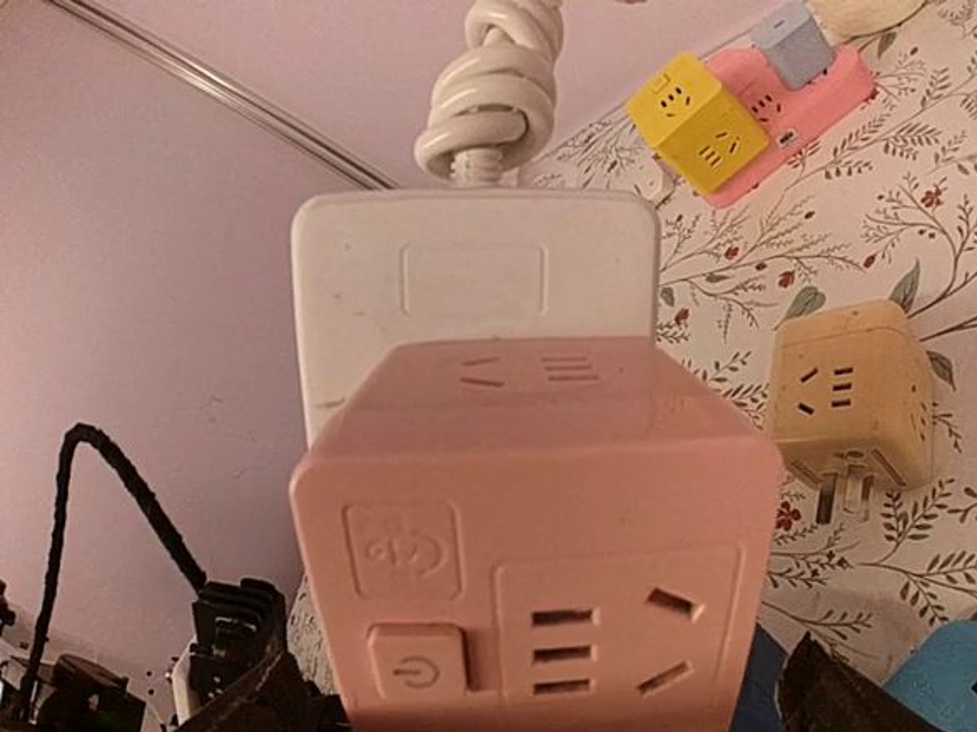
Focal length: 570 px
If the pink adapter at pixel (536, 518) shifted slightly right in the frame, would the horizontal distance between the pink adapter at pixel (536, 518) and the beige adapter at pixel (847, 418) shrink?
Yes

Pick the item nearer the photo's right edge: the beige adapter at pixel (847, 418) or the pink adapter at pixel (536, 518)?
The beige adapter

